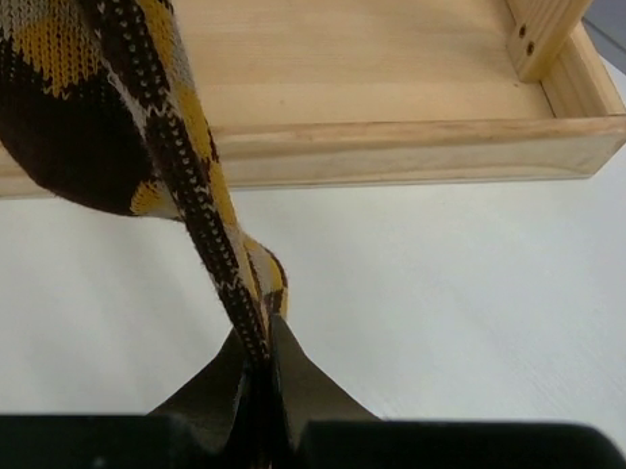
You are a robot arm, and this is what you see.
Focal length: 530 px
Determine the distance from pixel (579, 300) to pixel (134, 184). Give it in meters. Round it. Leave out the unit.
0.34
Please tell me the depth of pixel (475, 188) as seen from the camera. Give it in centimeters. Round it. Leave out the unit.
41
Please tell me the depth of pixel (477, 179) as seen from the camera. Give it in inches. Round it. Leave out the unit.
16
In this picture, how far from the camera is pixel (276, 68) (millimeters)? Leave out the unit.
441
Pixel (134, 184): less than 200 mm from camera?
yes
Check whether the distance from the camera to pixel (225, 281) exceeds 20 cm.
no
